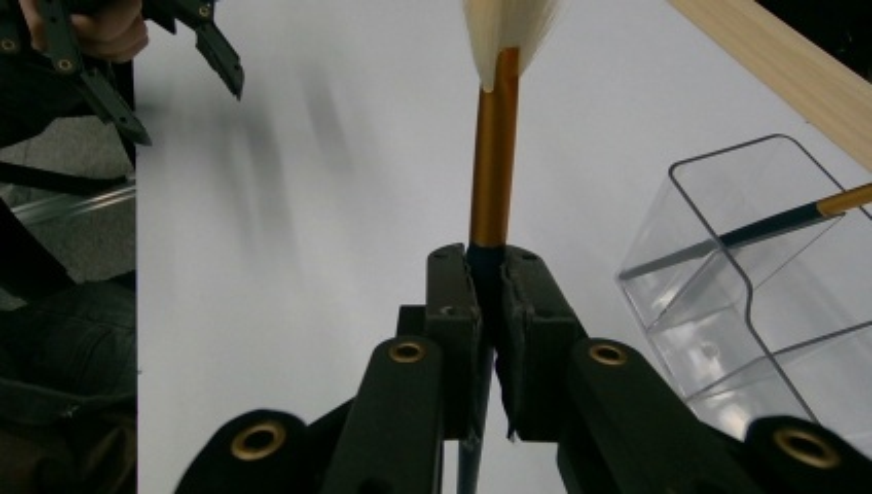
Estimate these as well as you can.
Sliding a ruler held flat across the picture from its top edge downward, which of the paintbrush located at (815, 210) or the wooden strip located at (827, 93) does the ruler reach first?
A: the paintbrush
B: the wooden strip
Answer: B: the wooden strip
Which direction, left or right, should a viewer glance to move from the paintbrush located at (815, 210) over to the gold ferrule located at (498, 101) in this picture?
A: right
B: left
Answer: B: left
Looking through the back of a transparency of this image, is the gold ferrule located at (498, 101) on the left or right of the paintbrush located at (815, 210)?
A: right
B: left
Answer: A: right
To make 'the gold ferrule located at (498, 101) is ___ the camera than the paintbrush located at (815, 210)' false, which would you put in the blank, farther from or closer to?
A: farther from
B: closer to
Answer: A: farther from
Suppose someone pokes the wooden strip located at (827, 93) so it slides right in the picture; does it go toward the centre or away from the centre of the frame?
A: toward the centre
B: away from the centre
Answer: B: away from the centre
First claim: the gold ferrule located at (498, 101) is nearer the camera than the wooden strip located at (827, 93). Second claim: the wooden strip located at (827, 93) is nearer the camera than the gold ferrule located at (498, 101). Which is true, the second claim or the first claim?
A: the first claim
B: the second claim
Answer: A: the first claim
